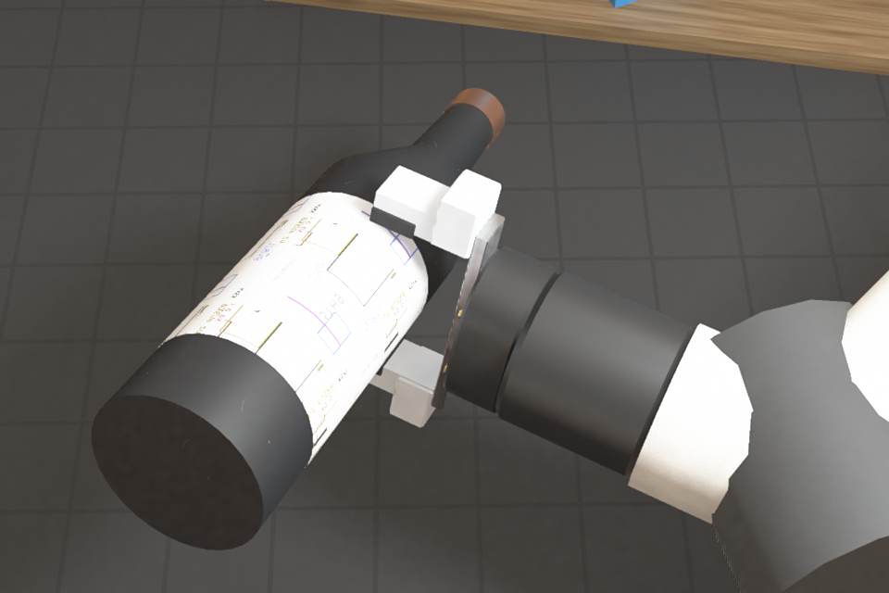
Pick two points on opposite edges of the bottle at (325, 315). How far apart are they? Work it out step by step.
Actual size ≈ 7.3 cm
Opposite edges: (253, 247), (379, 366)
Apparent size = √((379 − 253)² + (366 − 247)²) = 173 px
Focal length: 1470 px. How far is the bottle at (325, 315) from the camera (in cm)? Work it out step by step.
Depth = focal length × actual size / apparent size = 1470 × 7.3 / 173 = 62.0 cm
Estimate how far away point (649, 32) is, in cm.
95.2
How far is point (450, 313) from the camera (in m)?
0.839
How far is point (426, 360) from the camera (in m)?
0.691
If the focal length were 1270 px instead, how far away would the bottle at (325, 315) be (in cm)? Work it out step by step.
Depth = focal length × actual size / apparent size = 1270 × 7.3 / 173 = 53.6 cm
